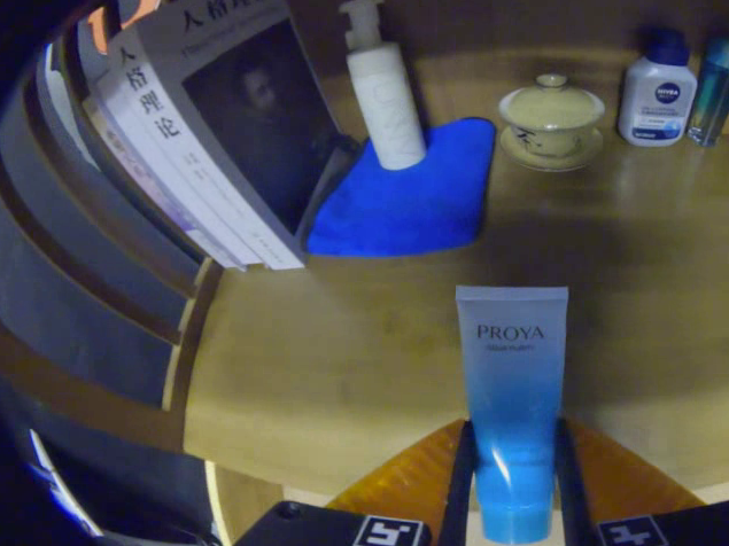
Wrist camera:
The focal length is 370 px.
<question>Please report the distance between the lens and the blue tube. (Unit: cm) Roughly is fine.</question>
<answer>11</answer>
